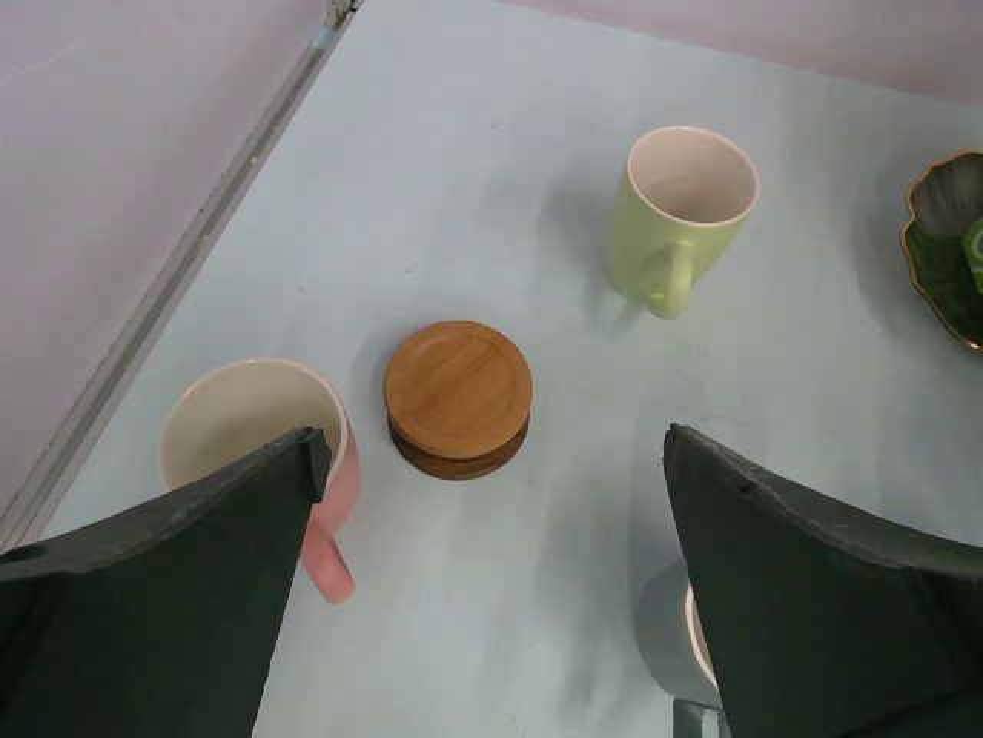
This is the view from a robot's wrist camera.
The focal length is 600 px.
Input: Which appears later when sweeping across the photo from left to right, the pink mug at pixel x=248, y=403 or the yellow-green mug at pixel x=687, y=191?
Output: the yellow-green mug
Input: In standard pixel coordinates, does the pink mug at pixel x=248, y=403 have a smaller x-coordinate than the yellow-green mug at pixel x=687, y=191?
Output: yes
